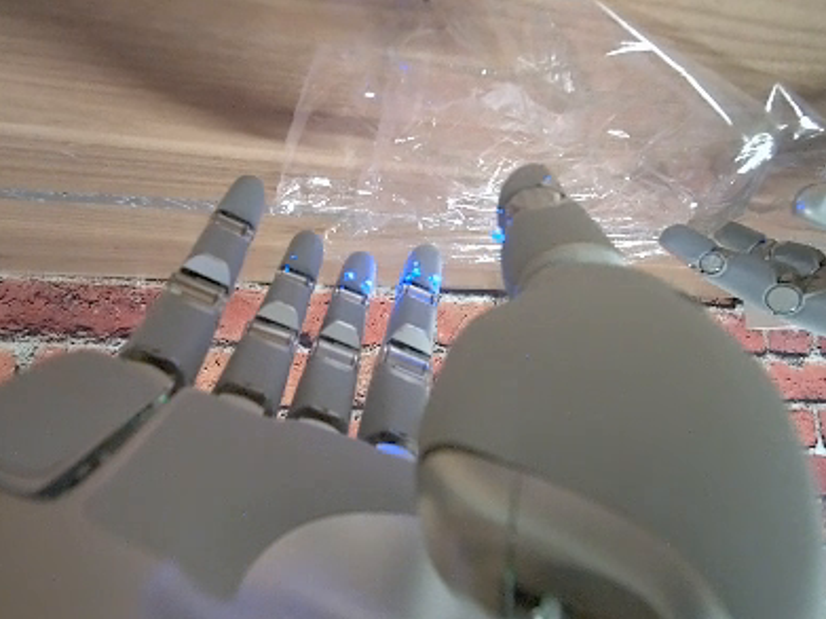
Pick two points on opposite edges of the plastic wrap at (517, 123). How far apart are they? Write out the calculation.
Actual span ≈ 21.2 cm
Edge pixels: (292, 129), (814, 116)
Span in pixels = √((814 − 292)² + (129 − 116)²) = 522 px
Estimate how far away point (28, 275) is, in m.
0.493
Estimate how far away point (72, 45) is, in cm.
14.8
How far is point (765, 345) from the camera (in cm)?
75.9
